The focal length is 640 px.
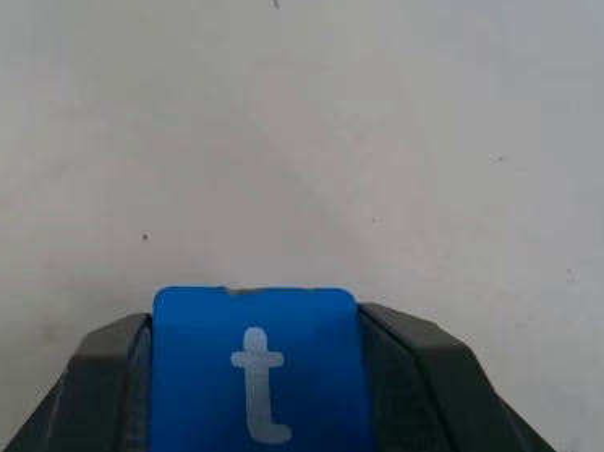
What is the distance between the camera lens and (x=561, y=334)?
0.127 m

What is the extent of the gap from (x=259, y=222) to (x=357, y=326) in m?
0.039

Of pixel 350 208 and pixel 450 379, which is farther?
pixel 350 208

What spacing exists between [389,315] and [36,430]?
5.3 cm

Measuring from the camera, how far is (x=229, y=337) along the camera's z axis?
9.5cm

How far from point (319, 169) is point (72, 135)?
5.5cm

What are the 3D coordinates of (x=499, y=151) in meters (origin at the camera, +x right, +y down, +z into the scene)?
(0.043, -0.016, 0.150)

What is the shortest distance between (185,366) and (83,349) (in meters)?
0.018

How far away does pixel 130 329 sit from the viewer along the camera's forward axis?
8.6 cm

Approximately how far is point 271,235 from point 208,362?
1.62 inches

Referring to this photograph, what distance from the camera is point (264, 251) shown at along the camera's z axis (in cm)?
12.6

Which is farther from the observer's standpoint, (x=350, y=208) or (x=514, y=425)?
(x=350, y=208)

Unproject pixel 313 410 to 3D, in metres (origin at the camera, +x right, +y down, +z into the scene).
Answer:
(0.002, 0.026, 0.090)

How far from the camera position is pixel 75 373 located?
0.231ft

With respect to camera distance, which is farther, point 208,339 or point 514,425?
point 208,339

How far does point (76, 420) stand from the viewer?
63mm

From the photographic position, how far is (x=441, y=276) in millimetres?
129

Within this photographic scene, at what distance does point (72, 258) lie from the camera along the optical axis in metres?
0.120

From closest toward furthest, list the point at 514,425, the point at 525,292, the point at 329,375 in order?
the point at 514,425, the point at 329,375, the point at 525,292

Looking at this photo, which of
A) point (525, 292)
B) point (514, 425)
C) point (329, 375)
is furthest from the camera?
point (525, 292)

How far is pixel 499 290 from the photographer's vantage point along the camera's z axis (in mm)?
130

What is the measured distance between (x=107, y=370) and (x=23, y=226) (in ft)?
0.207

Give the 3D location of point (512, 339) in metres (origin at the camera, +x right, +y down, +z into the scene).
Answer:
(0.039, 0.022, 0.125)
